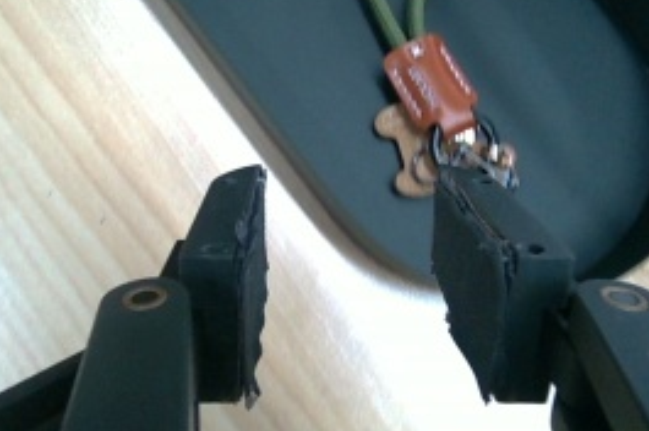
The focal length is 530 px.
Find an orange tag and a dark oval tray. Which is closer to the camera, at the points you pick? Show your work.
Orange tag: at (437, 94), depth ≈ 20.2 cm
Dark oval tray: at (559, 13), depth ≈ 22.4 cm
Comparison: 20.2 < 22.4
Closer to the camera: orange tag
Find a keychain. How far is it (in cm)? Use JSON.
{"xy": [444, 135], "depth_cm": 20.3}
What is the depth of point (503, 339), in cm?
7.4
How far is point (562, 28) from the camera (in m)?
0.223
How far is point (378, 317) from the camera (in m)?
0.197
